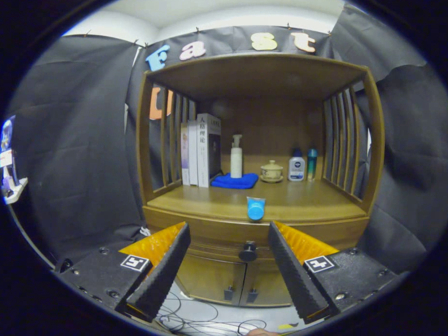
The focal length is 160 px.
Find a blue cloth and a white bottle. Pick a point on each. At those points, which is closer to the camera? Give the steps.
Blue cloth: at (223, 182), depth: about 50.7 cm
White bottle: at (236, 150), depth: about 57.5 cm
Comparison: 50.7 < 57.5
Answer: blue cloth
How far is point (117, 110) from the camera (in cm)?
81.5
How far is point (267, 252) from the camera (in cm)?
27.4
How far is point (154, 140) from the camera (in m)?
0.97
